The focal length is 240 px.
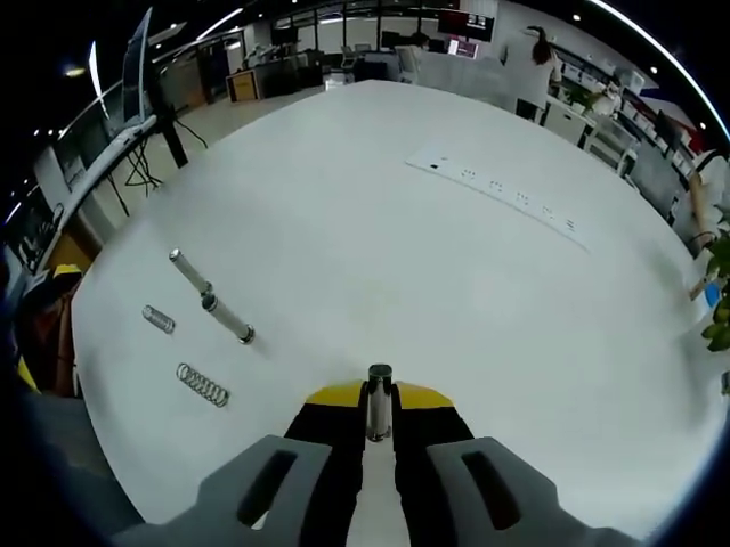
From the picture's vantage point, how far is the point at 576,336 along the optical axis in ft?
0.56

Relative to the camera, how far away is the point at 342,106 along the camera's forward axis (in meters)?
0.48

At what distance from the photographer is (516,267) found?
215 millimetres

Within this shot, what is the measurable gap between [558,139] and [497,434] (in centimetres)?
83.7

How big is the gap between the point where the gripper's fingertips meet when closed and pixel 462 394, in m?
0.07

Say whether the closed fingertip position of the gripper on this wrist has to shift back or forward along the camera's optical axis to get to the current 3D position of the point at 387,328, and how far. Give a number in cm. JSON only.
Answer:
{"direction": "forward", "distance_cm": 5.5}

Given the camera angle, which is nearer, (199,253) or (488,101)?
(199,253)

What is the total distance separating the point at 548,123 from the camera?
157.1 cm

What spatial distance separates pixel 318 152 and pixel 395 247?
22.9 centimetres

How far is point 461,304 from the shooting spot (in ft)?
0.63

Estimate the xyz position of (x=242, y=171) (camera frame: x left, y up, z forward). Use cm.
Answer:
(20.9, 17.0, 31.5)

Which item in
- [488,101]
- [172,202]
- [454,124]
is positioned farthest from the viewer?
[488,101]

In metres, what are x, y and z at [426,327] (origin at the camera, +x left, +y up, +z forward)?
(-0.040, -0.038, 0.181)

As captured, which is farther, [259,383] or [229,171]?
[229,171]

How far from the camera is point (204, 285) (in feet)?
0.61

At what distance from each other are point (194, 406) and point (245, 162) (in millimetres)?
366

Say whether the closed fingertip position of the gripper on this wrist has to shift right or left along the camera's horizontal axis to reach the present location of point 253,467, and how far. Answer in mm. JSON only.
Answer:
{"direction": "left", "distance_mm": 36}

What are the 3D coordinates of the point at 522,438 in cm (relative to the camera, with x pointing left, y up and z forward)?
(-11.3, -12.1, 12.7)

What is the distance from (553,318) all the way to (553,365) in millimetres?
47

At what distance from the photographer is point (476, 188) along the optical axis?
286mm

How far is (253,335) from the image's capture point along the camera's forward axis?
17.4 centimetres

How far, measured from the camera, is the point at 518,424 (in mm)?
134

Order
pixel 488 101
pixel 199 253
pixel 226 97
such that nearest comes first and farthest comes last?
pixel 199 253
pixel 488 101
pixel 226 97

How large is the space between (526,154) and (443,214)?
0.33 metres

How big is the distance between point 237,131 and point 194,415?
1.912 feet

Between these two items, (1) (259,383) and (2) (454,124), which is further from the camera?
(2) (454,124)

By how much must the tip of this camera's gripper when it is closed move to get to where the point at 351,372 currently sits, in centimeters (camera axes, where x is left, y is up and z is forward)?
(2.0, -0.5, 3.6)
